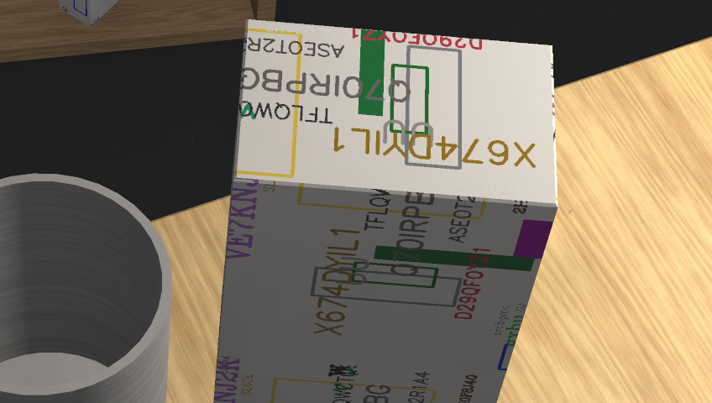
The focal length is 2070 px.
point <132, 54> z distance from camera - 1982 millimetres
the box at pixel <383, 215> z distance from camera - 614 millimetres
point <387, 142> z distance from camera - 615 millimetres
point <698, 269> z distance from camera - 795 millimetres
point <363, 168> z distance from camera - 609 millimetres
